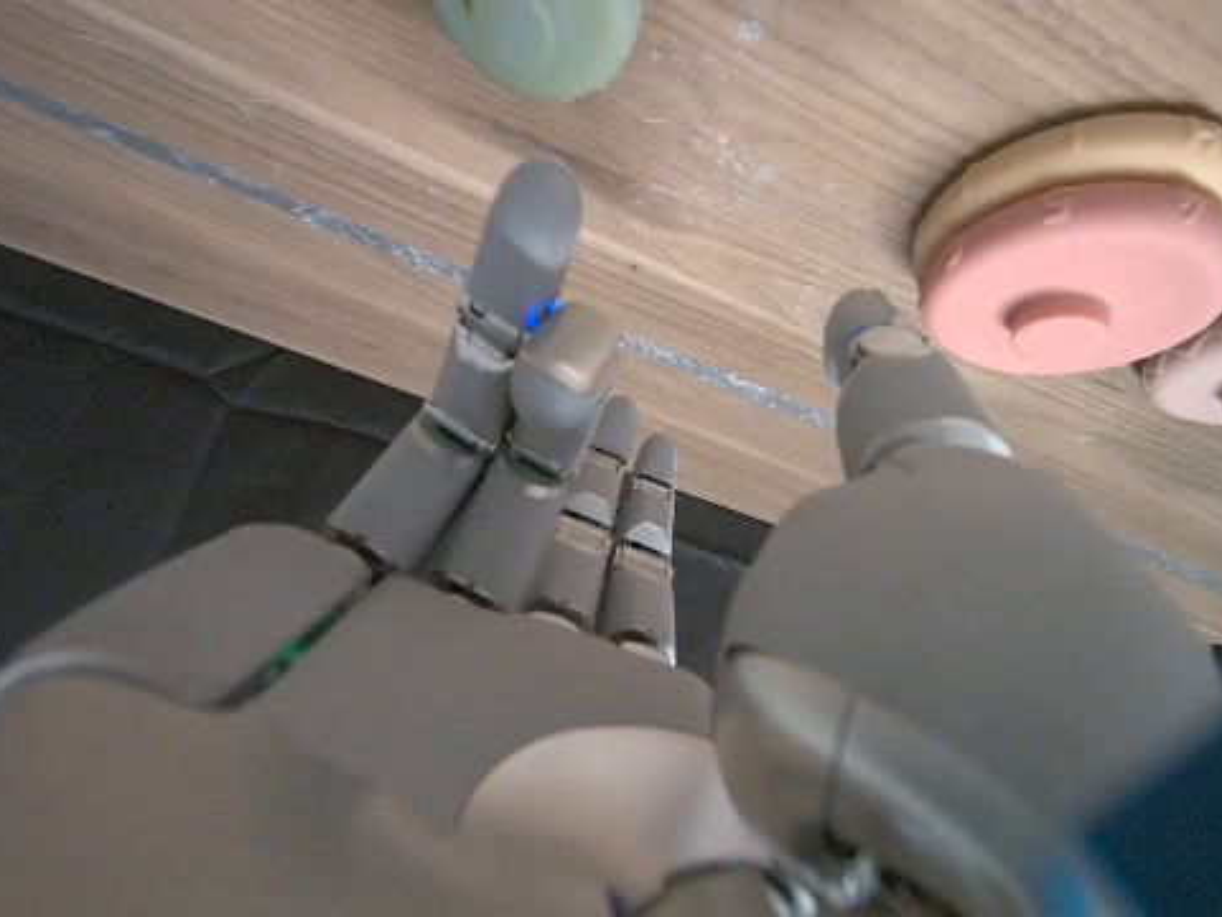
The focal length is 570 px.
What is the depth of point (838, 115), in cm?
18.3
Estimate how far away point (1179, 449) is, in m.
0.309
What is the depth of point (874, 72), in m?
0.168
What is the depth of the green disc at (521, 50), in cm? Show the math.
Real span ≈ 5.0 cm
Edges: (462, 50), (630, 50)
Apparent span = 630 - 462 = 168 px
Depth = focal length × real span / apparent span = 570 × 5.0 / 168 = 17.0 cm
